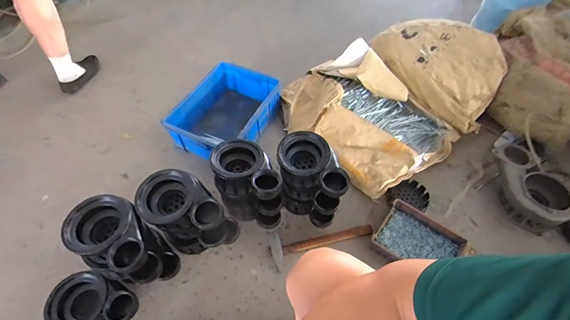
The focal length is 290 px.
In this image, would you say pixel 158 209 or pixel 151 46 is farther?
pixel 151 46

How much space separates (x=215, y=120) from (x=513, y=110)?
113.5 cm

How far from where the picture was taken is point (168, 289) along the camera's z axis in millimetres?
833

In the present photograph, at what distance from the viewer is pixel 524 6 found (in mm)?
1416

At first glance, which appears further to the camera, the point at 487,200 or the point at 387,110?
the point at 387,110

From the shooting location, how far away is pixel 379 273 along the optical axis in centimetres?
33.6

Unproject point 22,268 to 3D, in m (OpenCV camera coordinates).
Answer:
(-0.776, 0.320, 0.866)

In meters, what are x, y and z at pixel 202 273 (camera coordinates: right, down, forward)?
(-0.241, 0.331, 0.857)

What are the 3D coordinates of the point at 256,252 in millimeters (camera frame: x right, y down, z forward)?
(-89, 285, 903)

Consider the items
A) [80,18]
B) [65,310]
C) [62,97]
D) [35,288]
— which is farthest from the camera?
[80,18]

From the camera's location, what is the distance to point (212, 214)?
73.5 cm

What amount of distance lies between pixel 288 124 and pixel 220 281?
0.600m

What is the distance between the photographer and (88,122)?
1.191 metres

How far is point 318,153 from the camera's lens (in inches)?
32.40

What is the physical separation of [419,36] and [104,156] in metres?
1.314

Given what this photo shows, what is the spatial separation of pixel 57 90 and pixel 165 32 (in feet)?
1.777

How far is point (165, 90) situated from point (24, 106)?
584 mm

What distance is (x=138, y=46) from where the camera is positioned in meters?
1.453

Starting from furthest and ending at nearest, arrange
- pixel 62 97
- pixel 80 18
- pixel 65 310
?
1. pixel 80 18
2. pixel 62 97
3. pixel 65 310

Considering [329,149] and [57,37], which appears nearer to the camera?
[329,149]

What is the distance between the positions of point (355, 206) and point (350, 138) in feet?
0.829

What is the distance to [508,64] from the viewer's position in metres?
1.053

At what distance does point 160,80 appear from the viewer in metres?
1.297
